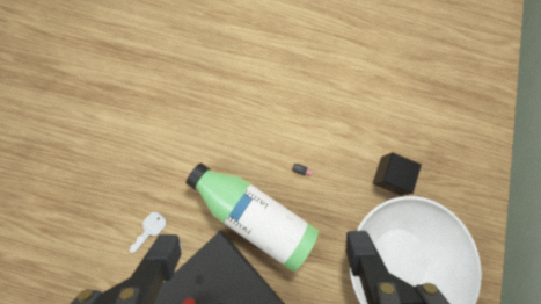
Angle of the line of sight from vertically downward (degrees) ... 10
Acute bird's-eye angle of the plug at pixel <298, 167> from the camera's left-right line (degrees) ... 21
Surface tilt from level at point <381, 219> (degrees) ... 42
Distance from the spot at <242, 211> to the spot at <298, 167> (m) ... 0.097
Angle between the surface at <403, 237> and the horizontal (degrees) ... 1
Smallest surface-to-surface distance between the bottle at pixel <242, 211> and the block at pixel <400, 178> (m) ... 0.095
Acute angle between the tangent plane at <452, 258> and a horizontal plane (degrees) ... 44
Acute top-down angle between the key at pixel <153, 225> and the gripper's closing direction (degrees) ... 51
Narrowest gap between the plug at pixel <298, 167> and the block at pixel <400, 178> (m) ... 0.079
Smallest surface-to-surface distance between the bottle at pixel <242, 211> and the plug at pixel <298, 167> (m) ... 0.048
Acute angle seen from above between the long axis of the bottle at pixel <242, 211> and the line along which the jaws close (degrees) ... 35
